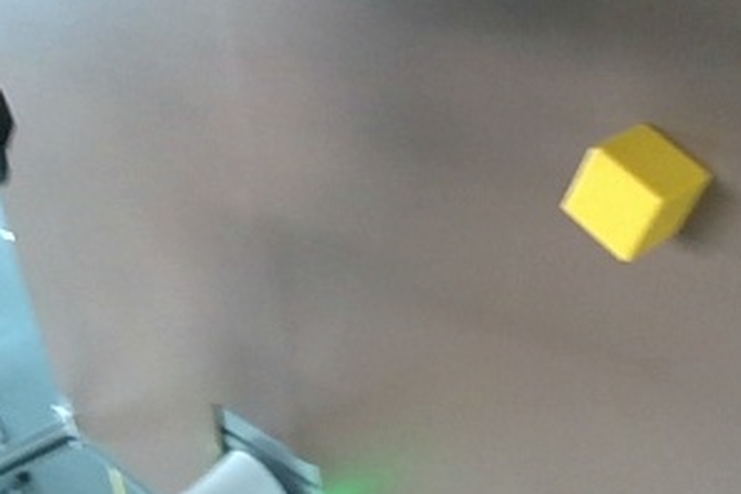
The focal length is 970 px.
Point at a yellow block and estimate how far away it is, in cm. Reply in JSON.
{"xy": [637, 185], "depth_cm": 51.2}
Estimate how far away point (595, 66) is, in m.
0.567
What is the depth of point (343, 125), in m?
0.776
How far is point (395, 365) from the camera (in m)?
0.839
